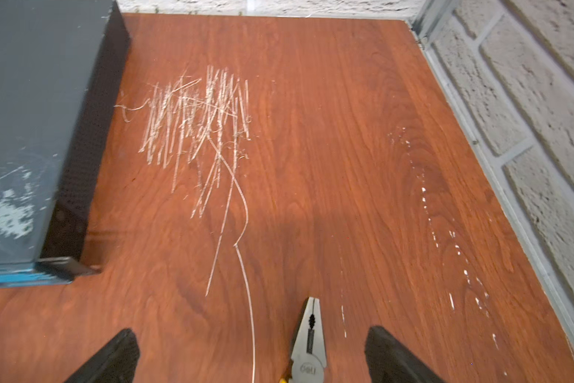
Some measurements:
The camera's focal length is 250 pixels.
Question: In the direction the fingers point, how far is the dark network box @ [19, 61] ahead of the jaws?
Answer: 20.3 centimeters in the pointing direction.

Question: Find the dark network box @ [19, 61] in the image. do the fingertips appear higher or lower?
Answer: The fingertips are lower in the image.

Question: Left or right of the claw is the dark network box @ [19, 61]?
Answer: Left, I think.

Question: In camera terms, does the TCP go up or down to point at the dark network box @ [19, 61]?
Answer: It has to go up to point at the dark network box @ [19, 61].

